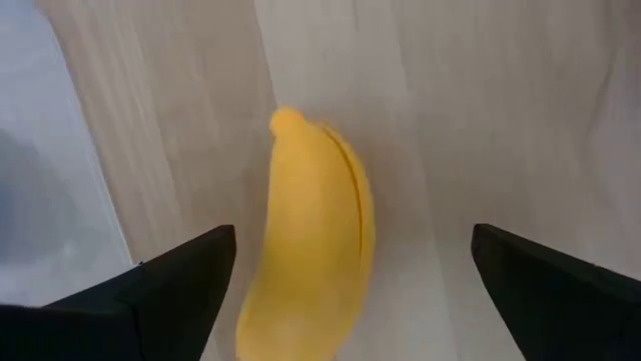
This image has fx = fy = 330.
(1) To center the banana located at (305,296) on the gripper's axis, what sideways and vertical motion is required?
Solution: 0.6 inches to the left, then 0.4 inches down
(2) What depth would a depth sensor at the camera report for the banana?
A. 3.8 inches
B. 2.0 inches
Solution: A.
